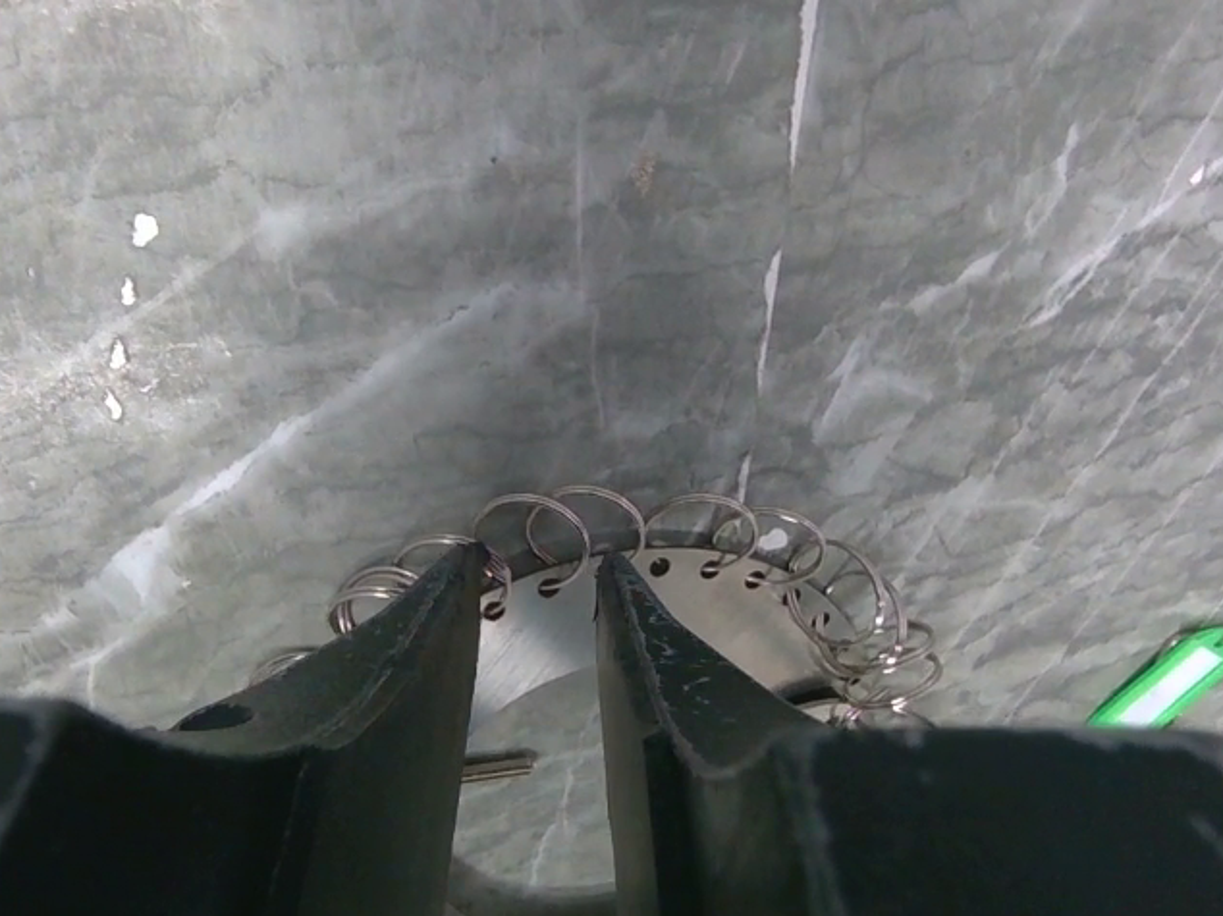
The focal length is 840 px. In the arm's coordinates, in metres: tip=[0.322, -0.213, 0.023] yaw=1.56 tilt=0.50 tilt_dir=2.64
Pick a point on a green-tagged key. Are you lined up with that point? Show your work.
Green-tagged key: pixel (1195, 664)
Going straight down, the gripper lands at: (524, 533)
Gap right in the picture ≈ 0.183 m
Gap up in the picture ≈ -0.063 m
Picture right, in the arm's axes = (cos(yaw), sin(yaw)) = (cos(1.56), sin(1.56)) = (0.011, 1.000)
Picture up, in the arm's axes = (-sin(yaw), cos(yaw)) = (-1.000, 0.011)
Move = gap right * picture right + gap up * picture up = 0.183 * (0.011, 1.000) + (-0.063) * (-1.000, 0.011) = (0.065, 0.182) m
New position = tip + move = (0.322, -0.213) + (0.065, 0.182) = (0.387, -0.031) m
Distance to move = sqrt(0.065^2 + 0.182^2) = 0.193 m
Lined up (within 0.02 m)? 0.193 >= 0.02, so no
